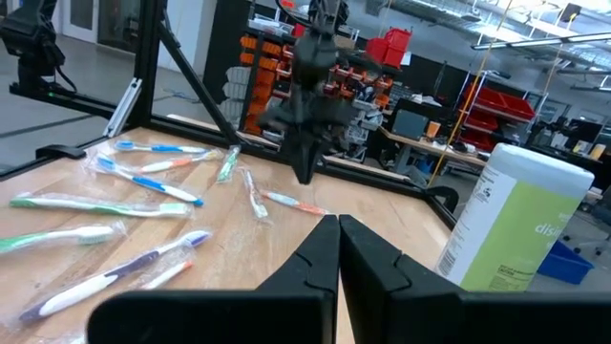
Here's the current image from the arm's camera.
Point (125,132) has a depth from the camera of 66 cm.
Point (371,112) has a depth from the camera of 228 cm.
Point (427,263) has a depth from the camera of 50 cm.
